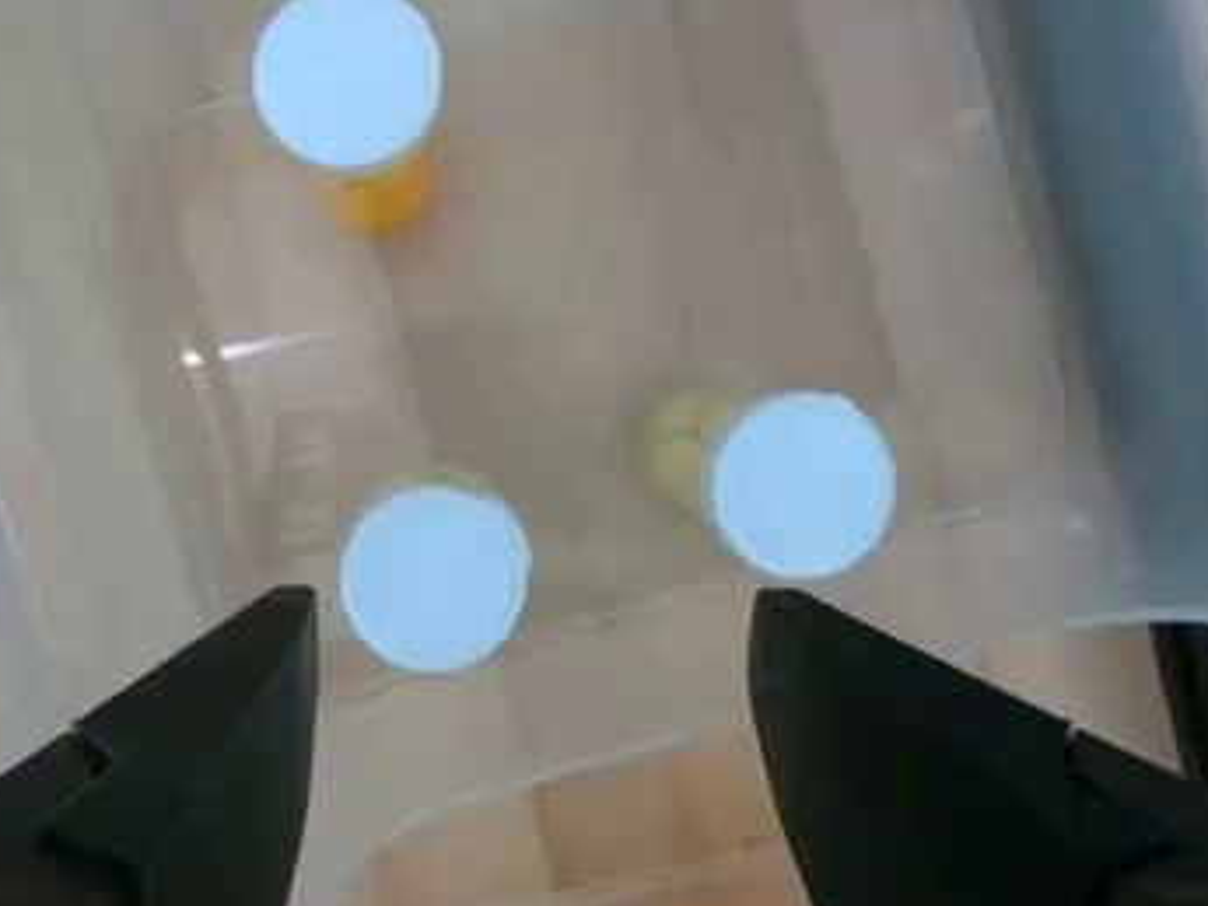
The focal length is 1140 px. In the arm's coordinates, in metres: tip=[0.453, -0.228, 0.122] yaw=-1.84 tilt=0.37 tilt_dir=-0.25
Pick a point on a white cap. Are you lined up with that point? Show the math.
White cap: pixel (351, 47)
Spot straight below the gripper: (523, 576)
Error right in the image ≈ -0.023 m
Error up in the image ≈ 0.072 m
Image right, in the arm's axes = (cos(yaw), sin(yaw)) = (cos(-1.84), sin(-1.84)) = (-0.266, -0.964)
Image up, in the arm's axes = (-sin(yaw), cos(yaw)) = (0.964, -0.266)
Move = error right × image right + error up × image up = -0.023 × (-0.266, -0.964) + 0.072 × (0.964, -0.266) = (0.076, 0.003) m
Target = tip + move = (0.453, -0.228) + (0.076, 0.003) = (0.529, -0.225) m
Distance to move = √(0.076² + 0.003²) = 0.076 m
Lined up (within 0.02 m)? 0.076 ≥ 0.02, so no
